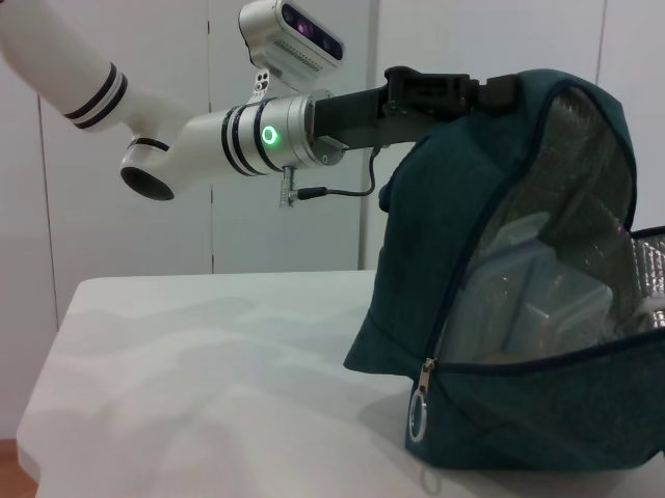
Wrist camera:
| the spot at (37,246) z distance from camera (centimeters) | 135.9 |
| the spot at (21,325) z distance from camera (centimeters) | 140.6 |
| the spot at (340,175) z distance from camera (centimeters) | 138.8 |
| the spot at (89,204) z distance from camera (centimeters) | 135.3 |
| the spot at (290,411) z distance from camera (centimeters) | 48.3 |
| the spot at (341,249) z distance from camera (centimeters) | 147.3 |
